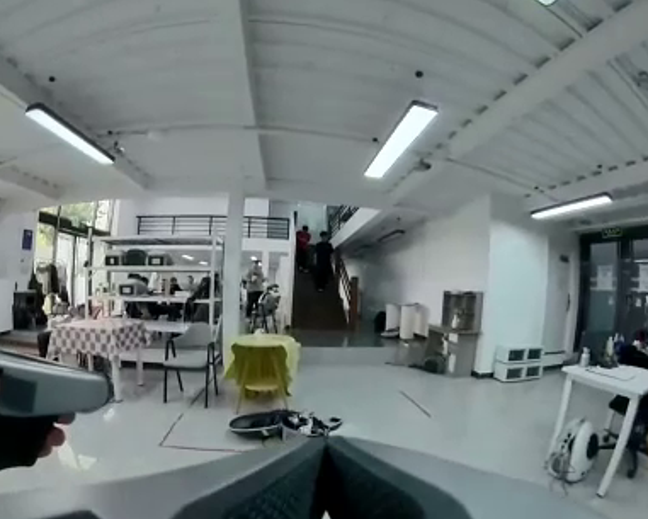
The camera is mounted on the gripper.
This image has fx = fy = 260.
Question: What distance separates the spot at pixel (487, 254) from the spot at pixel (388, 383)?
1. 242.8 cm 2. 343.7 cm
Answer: 1

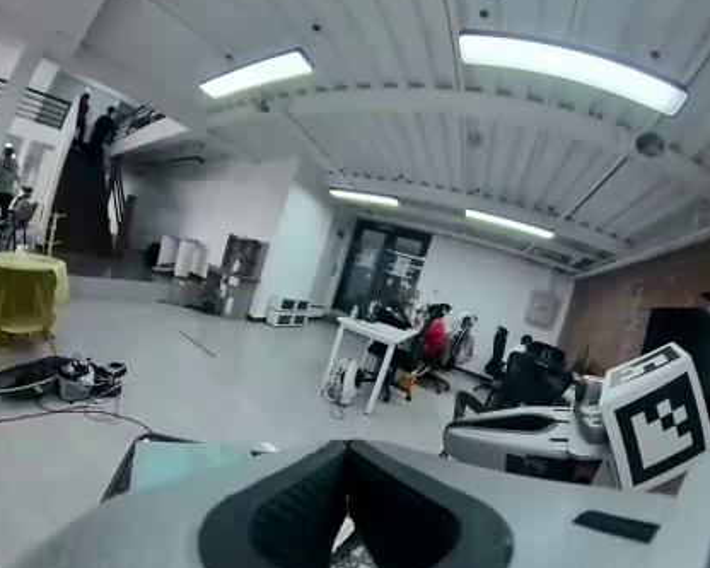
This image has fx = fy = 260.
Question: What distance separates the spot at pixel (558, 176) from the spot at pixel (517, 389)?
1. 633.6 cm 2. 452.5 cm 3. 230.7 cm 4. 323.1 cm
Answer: 3

